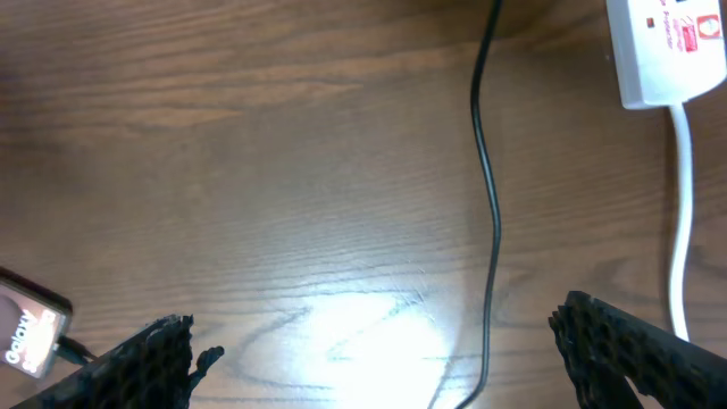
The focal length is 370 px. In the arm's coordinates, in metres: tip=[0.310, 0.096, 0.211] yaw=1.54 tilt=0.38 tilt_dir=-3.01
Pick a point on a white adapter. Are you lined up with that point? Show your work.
White adapter: pixel (667, 39)
Where the gripper would land: (378, 230)
Gap right in the image ~ 0.206 m
Gap up in the image ~ 0.144 m
Image right, in the arm's axes = (cos(yaw), sin(yaw)) = (cos(1.54), sin(1.54)) = (0.031, 1.000)
Image up, in the arm's axes = (-sin(yaw), cos(yaw)) = (-1.000, 0.031)
Move = gap right * image right + gap up * image up = 0.206 * (0.031, 1.000) + 0.144 * (-1.000, 0.031) = (-0.138, 0.210) m
New position = tip + move = (0.310, 0.096) + (-0.138, 0.210) = (0.172, 0.306) m
Distance to move = sqrt((-0.138)**2 + 0.210**2) = 0.251 m
Lined up (within 0.02 m)? 0.251 >= 0.02, so no
